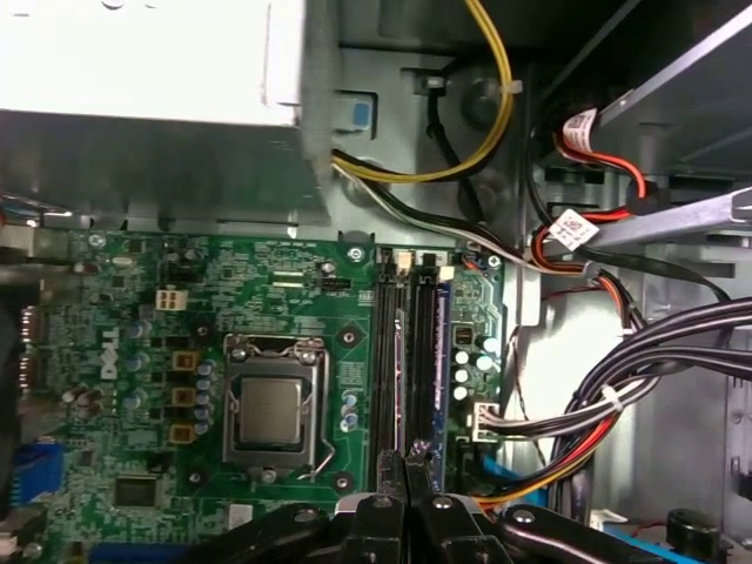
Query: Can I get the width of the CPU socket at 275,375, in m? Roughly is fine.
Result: About 0.05 m.
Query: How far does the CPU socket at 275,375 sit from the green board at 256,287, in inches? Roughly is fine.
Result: Estimated: 2 in.
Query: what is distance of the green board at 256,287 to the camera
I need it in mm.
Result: I'd say 240 mm.
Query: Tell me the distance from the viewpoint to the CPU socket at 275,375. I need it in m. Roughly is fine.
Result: It's about 0.23 m away.
